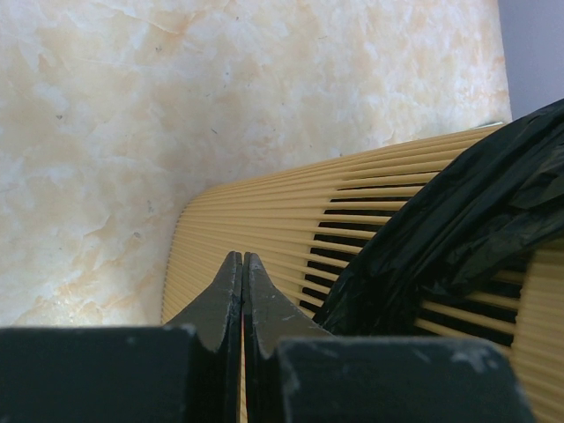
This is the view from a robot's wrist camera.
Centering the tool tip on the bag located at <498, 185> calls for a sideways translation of 78 millimeters to the right.
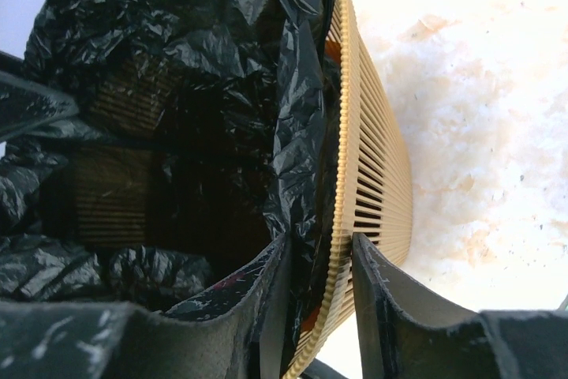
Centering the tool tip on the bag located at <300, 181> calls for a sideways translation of 8 millimeters to the left.
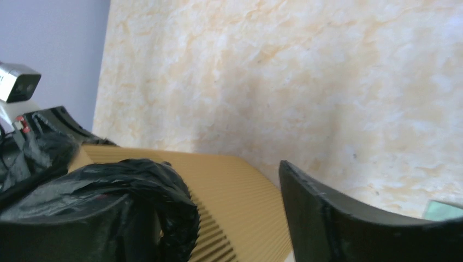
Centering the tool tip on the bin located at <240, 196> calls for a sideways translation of 15 millimeters to the right.
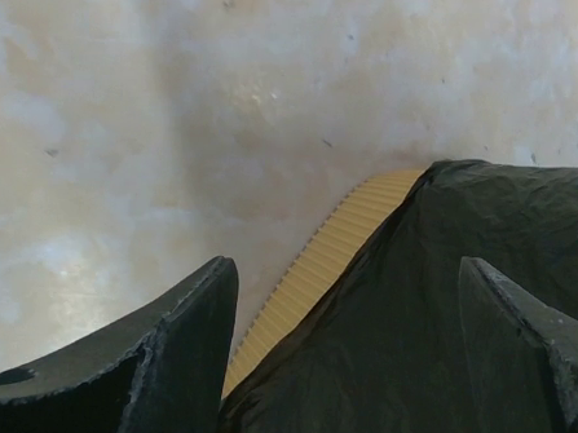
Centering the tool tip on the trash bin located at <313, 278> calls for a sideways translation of 16 millimeters to the left.
